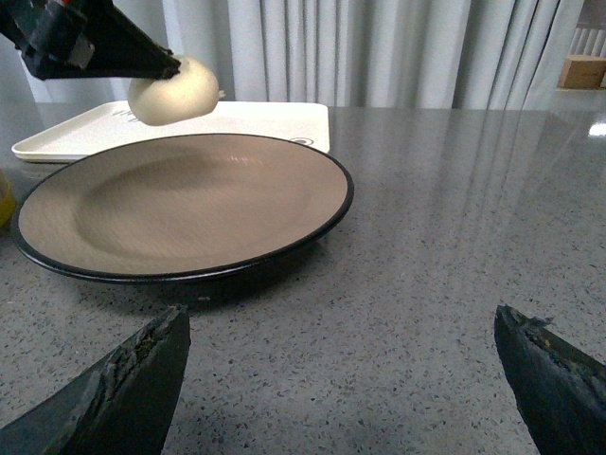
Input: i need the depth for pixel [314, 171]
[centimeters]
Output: Close to 30.6 cm.
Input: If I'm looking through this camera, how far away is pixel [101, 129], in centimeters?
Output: Maybe 55.7 cm.
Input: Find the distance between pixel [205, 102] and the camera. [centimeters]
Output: 28.7 cm or so.
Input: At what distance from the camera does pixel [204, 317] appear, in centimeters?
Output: Looks like 22.1 cm.
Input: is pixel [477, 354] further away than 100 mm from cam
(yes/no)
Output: Yes
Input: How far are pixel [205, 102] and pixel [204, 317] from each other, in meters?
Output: The distance is about 0.163 m.
